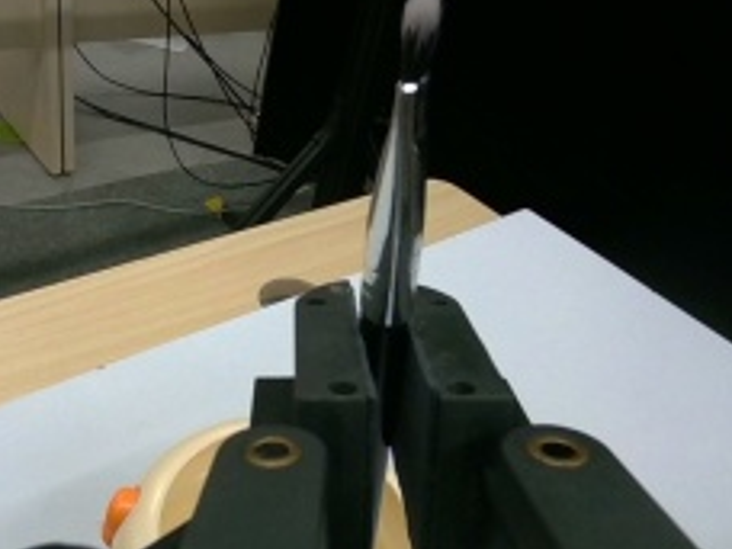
Comparing the cup located at (171, 486) with point (219, 386), the object at greater depth is point (219, 386).
The depth of point (149, 126) is 1.971 meters.
The camera sees point (650, 313) at a depth of 0.529 meters.
When point (14, 537) and point (524, 473) are compared by distance to the camera, the closer is point (524, 473).
The depth of point (701, 428) is 0.442 meters.
Looking through the camera, point (701, 252) is about 1.043 meters away.
distance from point (701, 252) to point (149, 126) is roughly 1.496 meters
